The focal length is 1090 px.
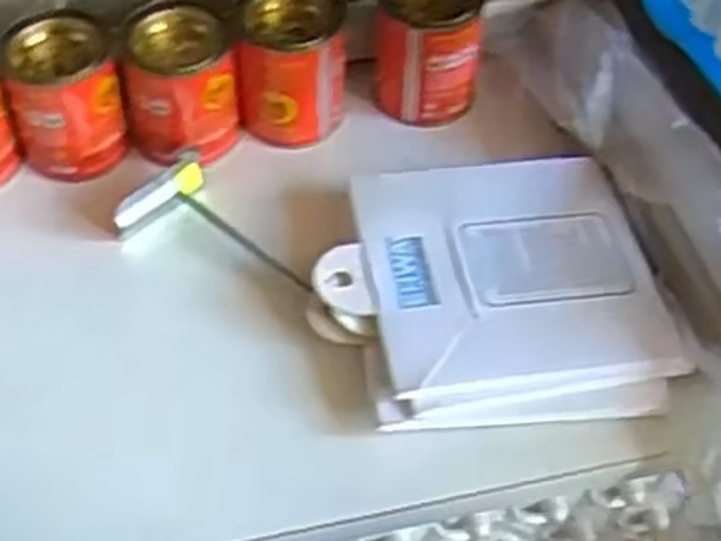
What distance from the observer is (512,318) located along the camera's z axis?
49.1 centimetres

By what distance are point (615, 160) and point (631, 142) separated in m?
0.012

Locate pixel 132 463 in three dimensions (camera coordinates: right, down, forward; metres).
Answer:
(-0.102, 0.086, 0.485)

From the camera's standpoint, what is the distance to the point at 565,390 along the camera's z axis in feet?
1.555

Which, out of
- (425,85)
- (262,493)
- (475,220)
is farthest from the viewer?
(425,85)

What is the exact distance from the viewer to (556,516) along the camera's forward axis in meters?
0.662

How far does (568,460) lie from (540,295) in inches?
3.00

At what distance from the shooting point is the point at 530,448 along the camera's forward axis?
47.4 centimetres

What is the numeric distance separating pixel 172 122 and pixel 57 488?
0.188 metres

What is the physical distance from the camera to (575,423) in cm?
47.3

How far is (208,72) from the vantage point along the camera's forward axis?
542mm

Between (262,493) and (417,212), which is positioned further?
(417,212)

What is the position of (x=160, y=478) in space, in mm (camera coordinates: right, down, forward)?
(-89, 92, 481)

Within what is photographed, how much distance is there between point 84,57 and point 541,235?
0.238m

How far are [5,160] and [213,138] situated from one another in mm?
107

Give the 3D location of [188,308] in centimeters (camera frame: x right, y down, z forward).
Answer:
(-8.2, 1.8, 52.2)

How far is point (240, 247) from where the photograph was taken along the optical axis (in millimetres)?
531

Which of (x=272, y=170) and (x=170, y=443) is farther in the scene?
(x=272, y=170)

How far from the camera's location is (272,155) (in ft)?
1.912

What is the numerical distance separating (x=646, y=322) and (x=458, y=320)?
86 mm

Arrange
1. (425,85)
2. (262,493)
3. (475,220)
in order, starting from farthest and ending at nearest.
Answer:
(425,85) > (475,220) > (262,493)

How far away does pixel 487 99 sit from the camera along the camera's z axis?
600mm

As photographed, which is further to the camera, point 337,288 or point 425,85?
point 425,85
